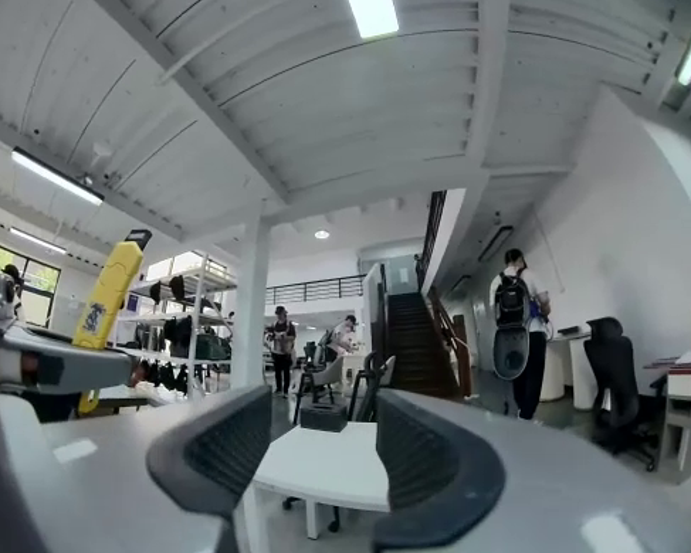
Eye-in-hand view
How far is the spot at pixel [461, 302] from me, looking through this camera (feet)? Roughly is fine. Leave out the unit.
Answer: 18
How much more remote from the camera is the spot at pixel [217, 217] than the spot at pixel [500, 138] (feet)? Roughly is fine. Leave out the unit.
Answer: 3
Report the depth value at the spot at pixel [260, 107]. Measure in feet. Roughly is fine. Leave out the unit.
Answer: 4
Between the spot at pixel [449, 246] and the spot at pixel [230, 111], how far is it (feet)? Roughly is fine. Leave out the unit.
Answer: 11
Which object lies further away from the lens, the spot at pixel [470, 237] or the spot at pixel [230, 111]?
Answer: spot at pixel [470, 237]
